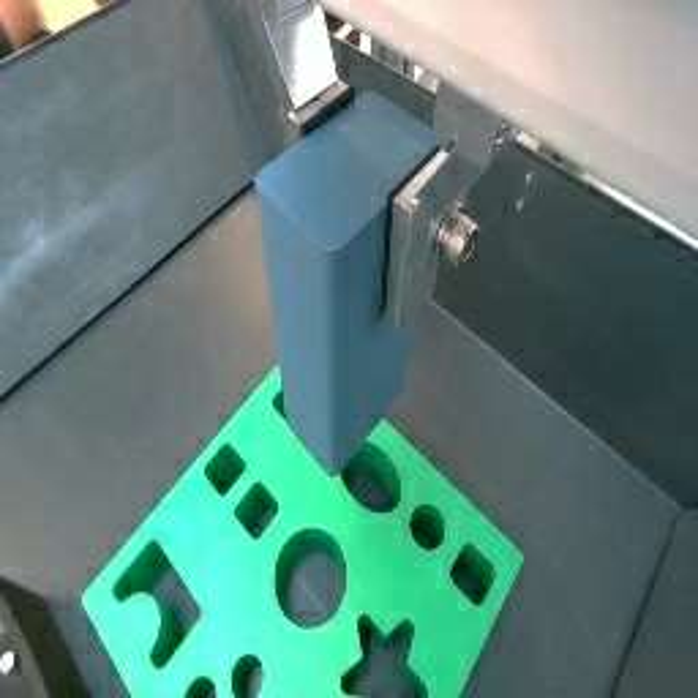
does the camera sit more than 300 millimeters from the bar located at (334,301)
A. Yes
B. No
-> B
Identify whichever of the point at (497,216) and the board located at (192,560) lies farther from the camera.
A. the point at (497,216)
B. the board located at (192,560)
-> A
I need to know: is the point at (276,593) nearer the camera than the point at (246,219) is?
A. No
B. Yes
-> B
I need the actual distance from the point at (407,290) to the board located at (192,560), not the on-screen one.
A. 263 millimeters
B. 128 millimeters
-> A
If I drew a straight line from the point at (688,451) to the bar located at (334,301), how long would it be?
A. 370 millimeters
B. 722 millimeters
C. 1409 millimeters
D. 2751 millimeters
-> A
